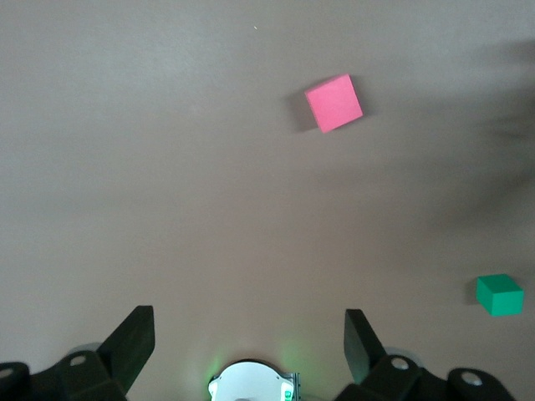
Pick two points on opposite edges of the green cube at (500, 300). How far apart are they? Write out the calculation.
Real size ≈ 6.9 cm
Edge pixels: (498, 275), (502, 315)
Size in pixels = √((502 - 498)² + (315 - 275)²) = 40 px
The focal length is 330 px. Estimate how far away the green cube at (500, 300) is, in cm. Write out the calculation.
Distance = focal length × real size / size in pixels = 330 × 6.9 / 40 = 56.9 cm
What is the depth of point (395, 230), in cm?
56.7
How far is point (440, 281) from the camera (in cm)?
60.2
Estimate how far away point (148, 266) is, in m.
0.621
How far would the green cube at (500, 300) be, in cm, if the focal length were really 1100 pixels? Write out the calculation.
Distance = focal length × real size / size in pixels = 1100 × 6.9 / 40 = 189.8 cm
